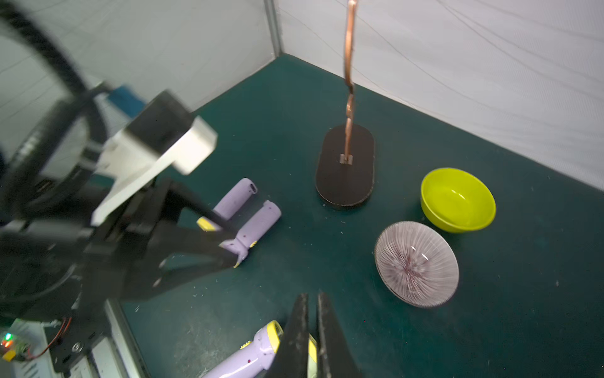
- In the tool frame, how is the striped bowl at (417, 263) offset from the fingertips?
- 0.174 m right, 0.175 m down and 0.196 m forward.
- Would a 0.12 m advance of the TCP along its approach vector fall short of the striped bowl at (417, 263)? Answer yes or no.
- Yes.
